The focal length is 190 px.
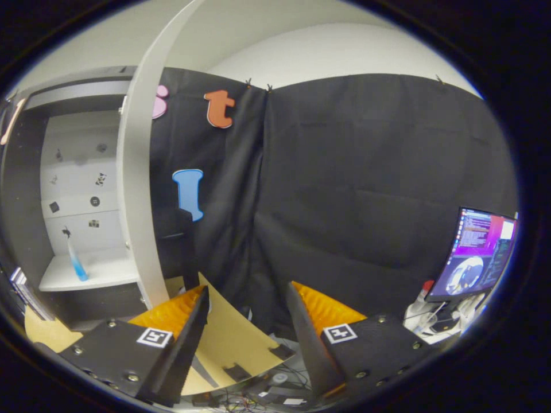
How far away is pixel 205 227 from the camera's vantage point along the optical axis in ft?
3.516

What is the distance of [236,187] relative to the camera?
3.741ft

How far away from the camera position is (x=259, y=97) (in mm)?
1104

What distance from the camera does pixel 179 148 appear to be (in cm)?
88.0

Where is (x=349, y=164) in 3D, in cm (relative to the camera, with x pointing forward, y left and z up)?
(82.1, -35.1, 22.3)

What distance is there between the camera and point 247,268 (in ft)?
4.555

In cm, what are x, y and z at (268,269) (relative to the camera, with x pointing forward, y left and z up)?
(130.4, 3.8, -52.4)

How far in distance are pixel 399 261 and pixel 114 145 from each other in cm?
130.5

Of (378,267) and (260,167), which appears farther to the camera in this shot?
(260,167)

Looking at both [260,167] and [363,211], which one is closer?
[363,211]

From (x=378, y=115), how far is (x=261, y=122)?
2.481 ft

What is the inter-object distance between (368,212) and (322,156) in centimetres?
38.2

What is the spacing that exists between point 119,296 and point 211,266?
721 millimetres

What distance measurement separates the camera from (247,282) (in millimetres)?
1418

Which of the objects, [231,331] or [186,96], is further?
[186,96]

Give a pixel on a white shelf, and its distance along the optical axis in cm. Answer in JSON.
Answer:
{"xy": [106, 273], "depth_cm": 33.7}

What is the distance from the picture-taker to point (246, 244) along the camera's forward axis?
1.339m

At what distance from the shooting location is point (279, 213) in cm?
114.1
